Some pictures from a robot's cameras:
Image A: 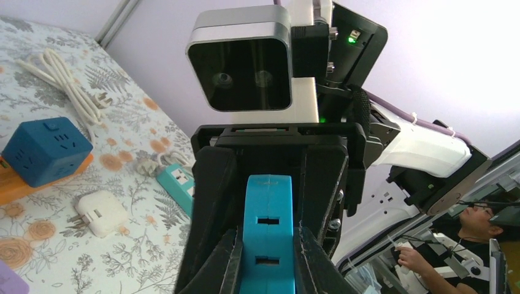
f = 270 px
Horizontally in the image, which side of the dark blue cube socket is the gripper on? right
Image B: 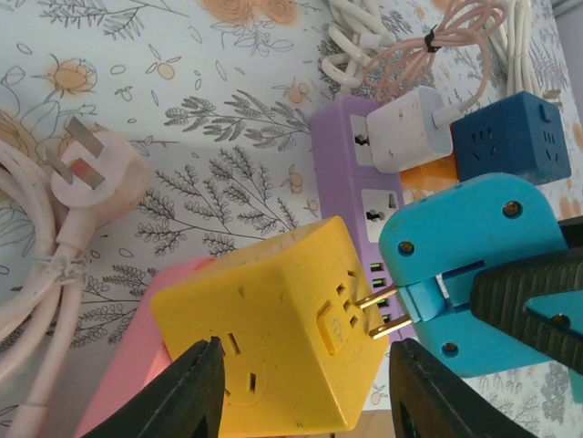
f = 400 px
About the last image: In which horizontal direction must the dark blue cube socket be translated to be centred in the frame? left
